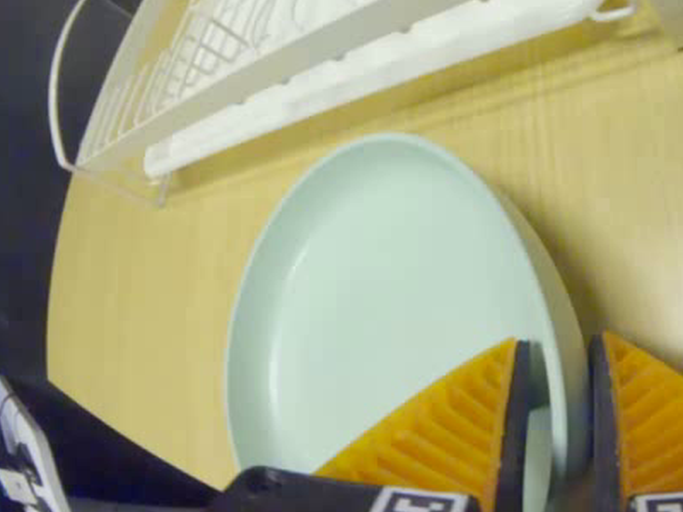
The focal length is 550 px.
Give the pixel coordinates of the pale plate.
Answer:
(367, 304)

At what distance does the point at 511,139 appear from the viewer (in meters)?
0.188

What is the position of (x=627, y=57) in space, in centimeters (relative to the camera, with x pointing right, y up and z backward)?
(9.9, 8.0, -16.3)

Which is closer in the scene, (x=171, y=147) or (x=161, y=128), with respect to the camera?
(x=161, y=128)

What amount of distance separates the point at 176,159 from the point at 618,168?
0.951ft

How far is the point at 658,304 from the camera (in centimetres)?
13.6

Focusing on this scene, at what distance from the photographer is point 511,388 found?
0.122 meters

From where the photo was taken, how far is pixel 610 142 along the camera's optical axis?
15.9 centimetres

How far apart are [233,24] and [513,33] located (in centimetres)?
28.9

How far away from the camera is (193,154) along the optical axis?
1.121 ft

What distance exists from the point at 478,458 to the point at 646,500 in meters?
0.036

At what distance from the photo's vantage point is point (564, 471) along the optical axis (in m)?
0.105

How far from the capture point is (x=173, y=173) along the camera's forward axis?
0.412 meters

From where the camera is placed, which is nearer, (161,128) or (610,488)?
(610,488)

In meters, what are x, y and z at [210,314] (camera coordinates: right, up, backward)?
(-0.080, -0.042, -0.320)

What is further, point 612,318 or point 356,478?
point 612,318

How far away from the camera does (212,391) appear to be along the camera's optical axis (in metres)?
0.304

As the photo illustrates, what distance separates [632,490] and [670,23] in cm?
15.4
